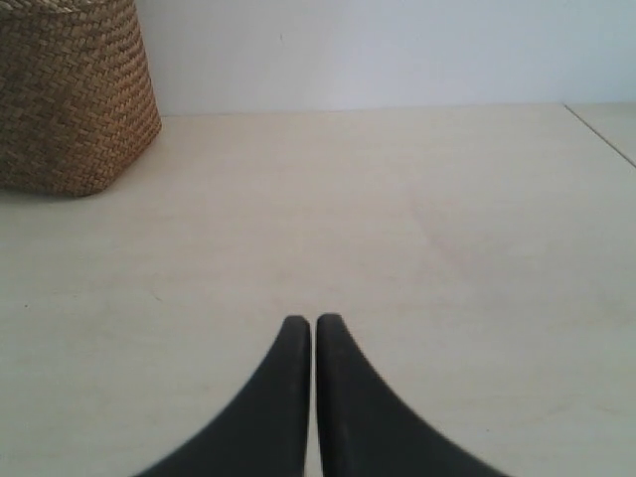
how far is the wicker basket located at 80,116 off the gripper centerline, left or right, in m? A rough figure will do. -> 0.21m to the left
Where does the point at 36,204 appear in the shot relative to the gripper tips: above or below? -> above
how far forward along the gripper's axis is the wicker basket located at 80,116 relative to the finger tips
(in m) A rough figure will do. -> 0.35m
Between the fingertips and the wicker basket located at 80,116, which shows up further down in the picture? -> the fingertips
